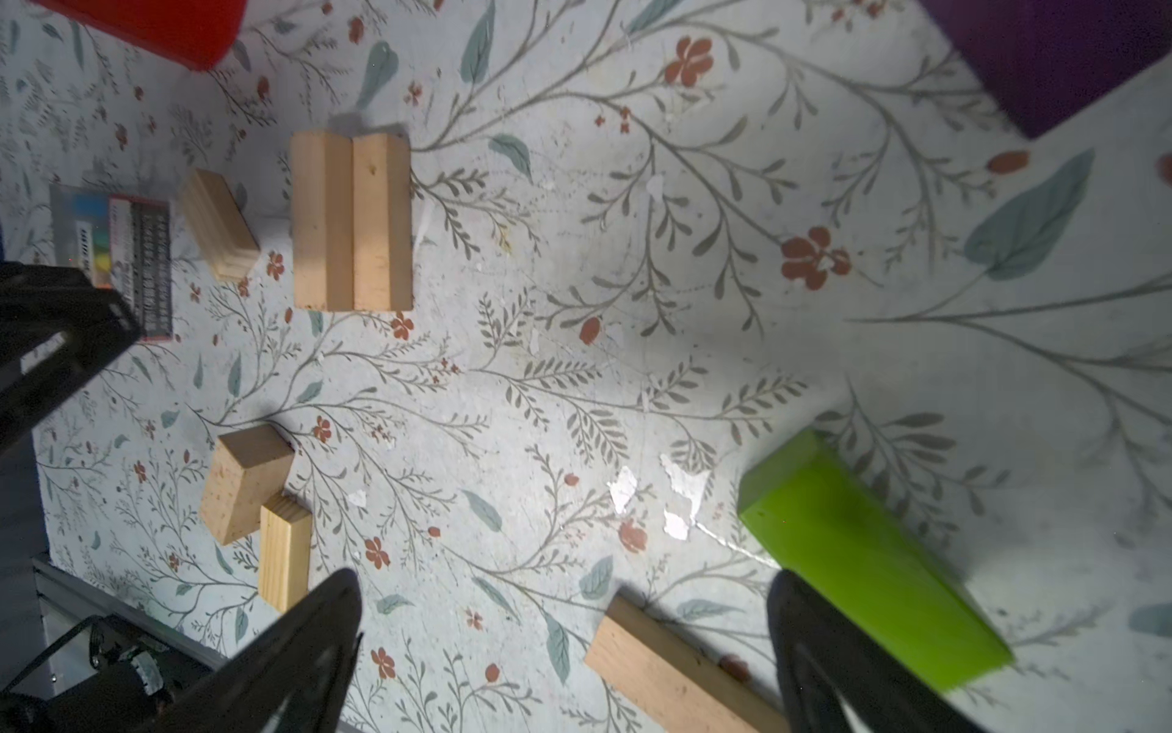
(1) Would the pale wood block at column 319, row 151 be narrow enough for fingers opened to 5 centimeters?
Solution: Yes.
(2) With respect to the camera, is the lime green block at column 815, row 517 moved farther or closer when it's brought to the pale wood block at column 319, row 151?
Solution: farther
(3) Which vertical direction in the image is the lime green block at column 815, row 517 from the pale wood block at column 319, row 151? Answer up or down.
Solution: down
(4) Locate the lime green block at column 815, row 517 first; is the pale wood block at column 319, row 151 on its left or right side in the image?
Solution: left
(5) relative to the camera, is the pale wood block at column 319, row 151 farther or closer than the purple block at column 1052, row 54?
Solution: farther
